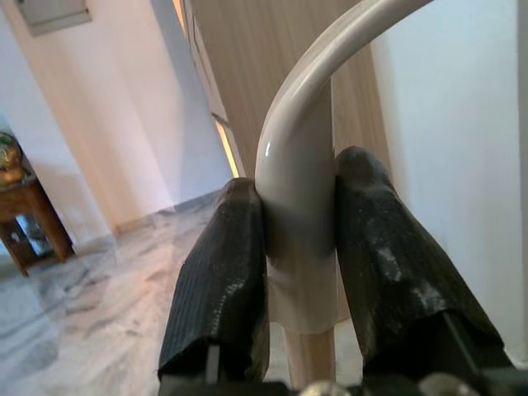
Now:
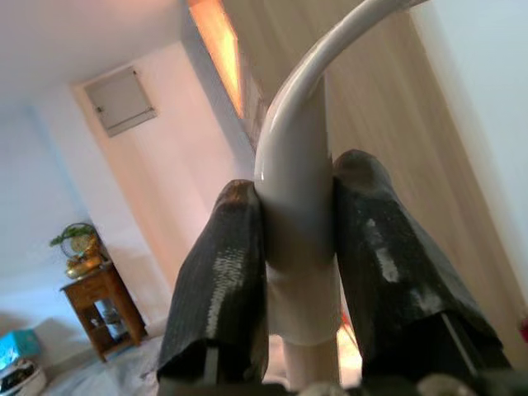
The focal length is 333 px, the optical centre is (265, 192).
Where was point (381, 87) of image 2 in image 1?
[316, 23]
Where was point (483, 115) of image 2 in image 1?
[399, 66]
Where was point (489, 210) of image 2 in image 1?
[392, 157]
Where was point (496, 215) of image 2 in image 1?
[396, 162]
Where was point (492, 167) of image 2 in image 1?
[399, 118]
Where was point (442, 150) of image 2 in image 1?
[362, 96]
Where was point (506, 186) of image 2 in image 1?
[407, 135]
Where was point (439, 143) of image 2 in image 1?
[360, 89]
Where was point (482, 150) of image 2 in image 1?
[394, 100]
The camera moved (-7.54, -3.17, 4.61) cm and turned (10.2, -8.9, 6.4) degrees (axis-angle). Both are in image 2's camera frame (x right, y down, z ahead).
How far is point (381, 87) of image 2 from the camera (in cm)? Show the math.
Same point in image 1: (316, 23)
Lens distortion: small
Corrected for the turn = (316, 23) rotated by (-10.2, 8.9, -6.4) degrees = (349, 81)
Shift in x = 349 - 381 = -32 px
Pixels from centre = 349 - 265 = 84 px
Depth = (focal length × move right - pixels from centre × move ahead) / shift = (333 × (-7.54) - 84 × 4.61) / (-32) = (-2510.82 - 387.24) / (-32) = -2898.06 / (-32) = 90.6 cm
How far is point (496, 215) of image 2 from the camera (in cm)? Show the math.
Same point in image 1: (396, 162)
Lens distortion: small
Corrected for the turn = (396, 162) rotated by (-10.2, 8.9, -6.4) degrees = (458, 203)
Shift in x = 458 - 496 = -38 px
Pixels from centre = 458 - 265 = 193 px
Depth = (focal length × move right - pixels from centre × move ahead) / shift = (333 × (-7.54) - 193 × 4.61) / (-38) = (-2510.82 - 889.73) / (-38) = -3400.55 / (-38) = 89.5 cm
